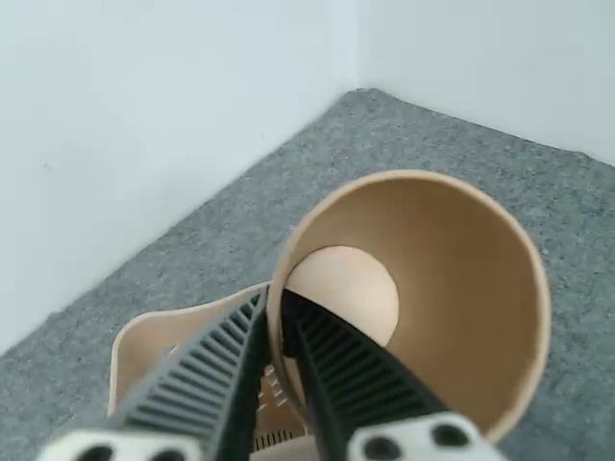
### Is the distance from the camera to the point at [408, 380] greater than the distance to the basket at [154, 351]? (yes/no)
No.

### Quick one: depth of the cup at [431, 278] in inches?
Roughly 6.2 in.

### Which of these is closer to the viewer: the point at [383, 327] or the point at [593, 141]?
The point at [383, 327].

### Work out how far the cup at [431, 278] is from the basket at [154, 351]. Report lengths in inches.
Roughly 5.4 in.

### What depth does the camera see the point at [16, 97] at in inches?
Roughly 12.1 in.

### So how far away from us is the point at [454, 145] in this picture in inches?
Roughly 20.7 in.

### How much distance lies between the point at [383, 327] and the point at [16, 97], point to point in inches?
Roughly 11.8 in.

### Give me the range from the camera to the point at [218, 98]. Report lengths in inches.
Roughly 17.8 in.

